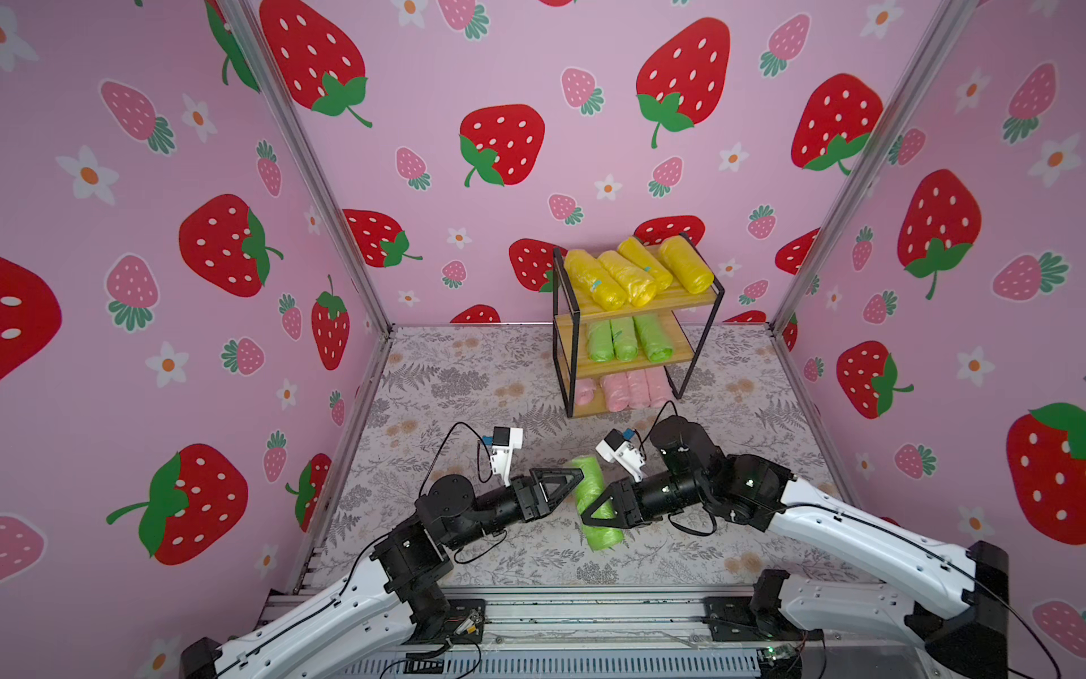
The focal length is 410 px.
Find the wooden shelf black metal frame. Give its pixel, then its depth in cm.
(631, 359), 91.4 cm
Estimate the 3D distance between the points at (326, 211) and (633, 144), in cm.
70.5
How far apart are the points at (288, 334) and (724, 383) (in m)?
1.031
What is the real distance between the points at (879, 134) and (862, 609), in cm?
88.3
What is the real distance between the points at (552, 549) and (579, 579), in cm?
7.7
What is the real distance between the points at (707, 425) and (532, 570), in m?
0.531
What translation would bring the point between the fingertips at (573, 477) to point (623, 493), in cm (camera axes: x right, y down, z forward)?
7.2, 1.1, -4.6
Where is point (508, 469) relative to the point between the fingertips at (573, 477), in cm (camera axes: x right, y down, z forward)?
-9.7, -2.1, -3.7
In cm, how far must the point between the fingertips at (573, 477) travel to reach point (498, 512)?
13.0
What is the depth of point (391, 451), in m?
0.978
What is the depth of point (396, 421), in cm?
102.8
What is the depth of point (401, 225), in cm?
101.9
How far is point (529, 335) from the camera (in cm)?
121.7
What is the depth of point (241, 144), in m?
0.756
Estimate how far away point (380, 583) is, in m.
0.507
